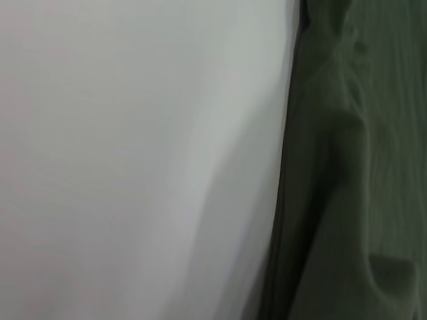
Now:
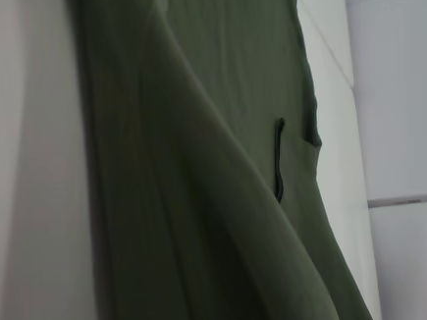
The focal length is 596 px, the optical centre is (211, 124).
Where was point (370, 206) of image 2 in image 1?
out of view
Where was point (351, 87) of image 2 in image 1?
out of view
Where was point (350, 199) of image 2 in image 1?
out of view
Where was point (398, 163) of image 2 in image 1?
out of view
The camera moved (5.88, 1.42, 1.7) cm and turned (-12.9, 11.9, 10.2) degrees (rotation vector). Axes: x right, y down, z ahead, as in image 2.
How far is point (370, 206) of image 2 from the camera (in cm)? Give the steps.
In image 1: out of view, so can't triangulate
Depth by eye ≈ 100.5 cm
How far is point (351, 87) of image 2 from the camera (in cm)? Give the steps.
In image 1: out of view, so can't triangulate
Depth by eye ≈ 106.1 cm
